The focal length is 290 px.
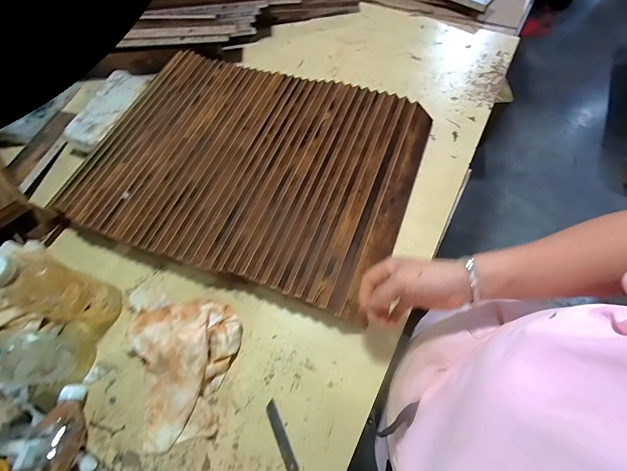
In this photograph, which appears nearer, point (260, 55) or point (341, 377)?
point (341, 377)

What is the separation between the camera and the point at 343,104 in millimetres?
611

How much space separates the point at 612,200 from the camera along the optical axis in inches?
61.06

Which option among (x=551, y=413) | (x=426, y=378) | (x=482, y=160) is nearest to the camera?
(x=551, y=413)

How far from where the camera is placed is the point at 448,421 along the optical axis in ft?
0.806

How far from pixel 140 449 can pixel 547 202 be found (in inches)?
74.96

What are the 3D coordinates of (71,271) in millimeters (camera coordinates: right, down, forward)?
(-355, 53, 426)

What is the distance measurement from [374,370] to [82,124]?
760mm

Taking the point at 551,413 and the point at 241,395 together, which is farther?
the point at 241,395

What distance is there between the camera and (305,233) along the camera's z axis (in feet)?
1.627

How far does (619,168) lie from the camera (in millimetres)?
1621

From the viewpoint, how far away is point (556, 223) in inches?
57.70

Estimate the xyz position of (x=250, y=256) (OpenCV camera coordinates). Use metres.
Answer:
(-0.106, 0.035, 0.486)

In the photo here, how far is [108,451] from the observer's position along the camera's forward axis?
42.9cm

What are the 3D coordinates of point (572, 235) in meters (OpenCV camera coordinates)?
(0.263, 0.000, 0.295)

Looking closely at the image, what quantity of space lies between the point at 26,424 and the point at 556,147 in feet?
7.910

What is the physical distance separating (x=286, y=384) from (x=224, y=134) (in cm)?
47.9

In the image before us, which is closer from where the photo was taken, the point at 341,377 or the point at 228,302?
the point at 341,377

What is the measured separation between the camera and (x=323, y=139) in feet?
1.879

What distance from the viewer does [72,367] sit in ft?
1.454

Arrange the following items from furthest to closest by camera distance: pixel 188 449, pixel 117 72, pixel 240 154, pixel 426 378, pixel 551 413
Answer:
pixel 117 72 > pixel 240 154 > pixel 188 449 > pixel 426 378 > pixel 551 413

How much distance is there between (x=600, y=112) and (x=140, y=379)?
2.653 meters

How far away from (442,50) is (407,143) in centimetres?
35.9
